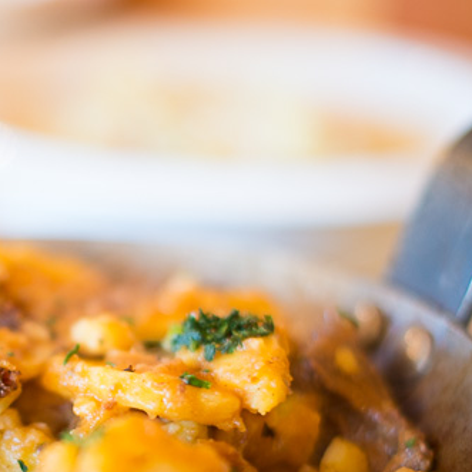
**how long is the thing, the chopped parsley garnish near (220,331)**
About 2.4 cm

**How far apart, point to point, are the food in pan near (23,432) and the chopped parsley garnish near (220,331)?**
About 5.0 cm

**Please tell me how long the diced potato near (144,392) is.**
About 4.2 cm

